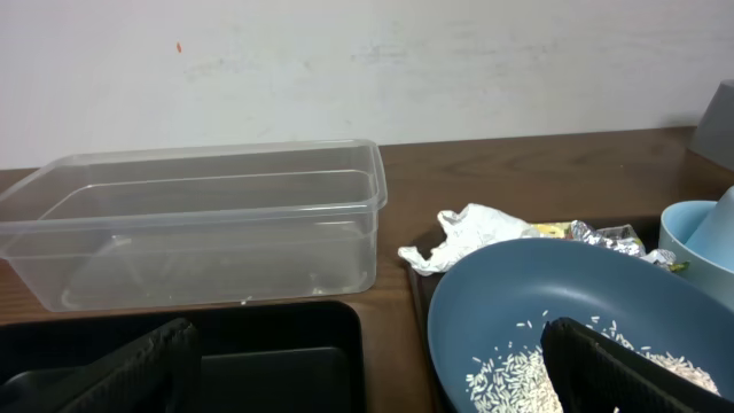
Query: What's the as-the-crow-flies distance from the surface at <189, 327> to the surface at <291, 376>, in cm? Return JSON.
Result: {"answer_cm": 19.1}
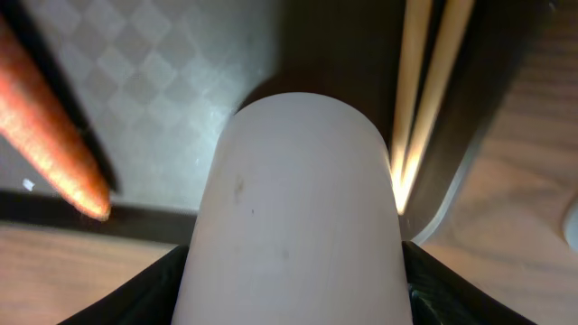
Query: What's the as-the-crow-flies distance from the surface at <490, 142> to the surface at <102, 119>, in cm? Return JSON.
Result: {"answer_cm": 16.8}
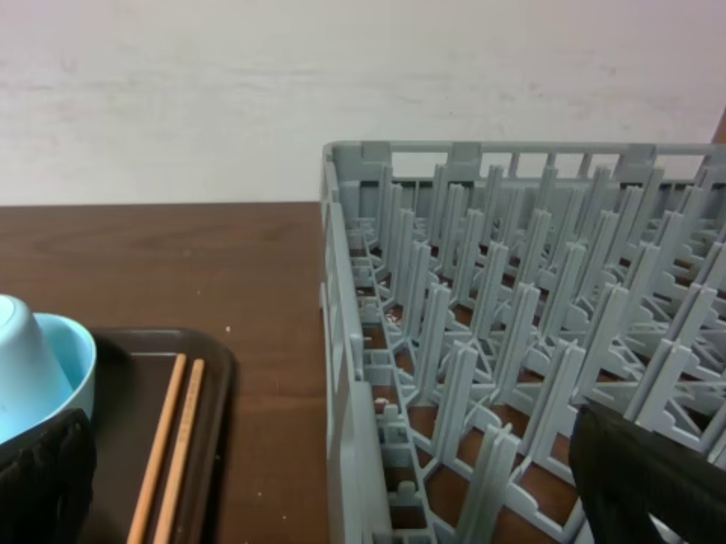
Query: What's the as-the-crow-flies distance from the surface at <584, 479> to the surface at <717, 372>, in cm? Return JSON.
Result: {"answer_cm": 34.8}
